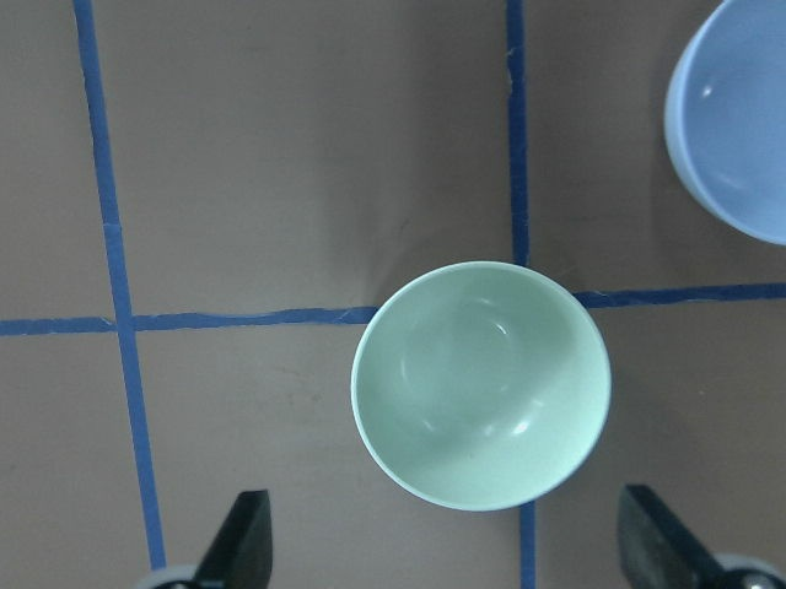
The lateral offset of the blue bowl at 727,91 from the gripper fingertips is 16.9 cm right.
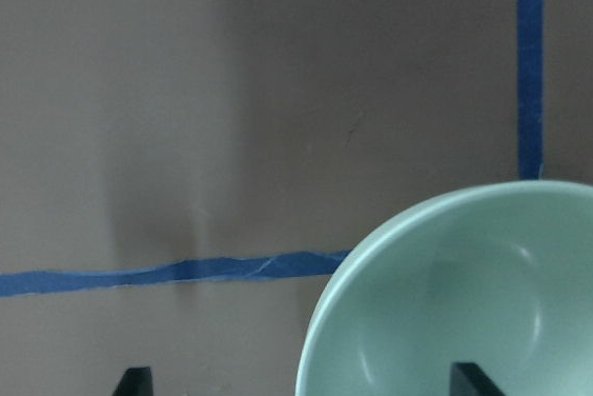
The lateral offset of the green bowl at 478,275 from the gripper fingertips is 7.1 cm right.
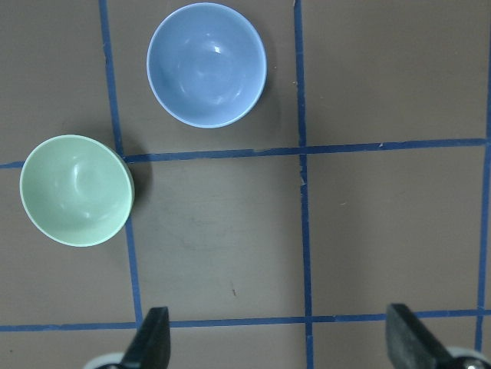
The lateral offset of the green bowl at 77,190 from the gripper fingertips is 23.8 cm left.
